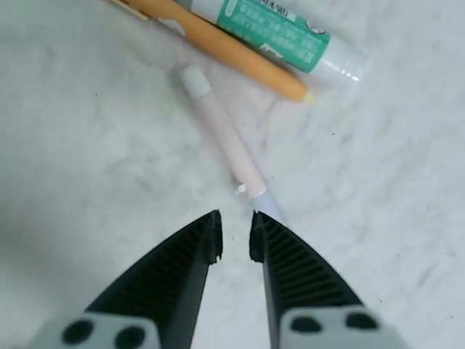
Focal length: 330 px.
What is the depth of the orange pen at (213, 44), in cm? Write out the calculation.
Actual size ≈ 1.2 cm
Endpoints: (208, 54), (222, 30)
Size in the image = √((222 − 208)² + (54 − 30)²) = 28 px
Distance from the camera = focal length × actual size ÷ size in the image = 330 × 1.2 ÷ 28 = 14.1 cm
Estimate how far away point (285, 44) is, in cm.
14.1
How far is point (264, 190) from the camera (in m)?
0.176
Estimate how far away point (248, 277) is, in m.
0.189
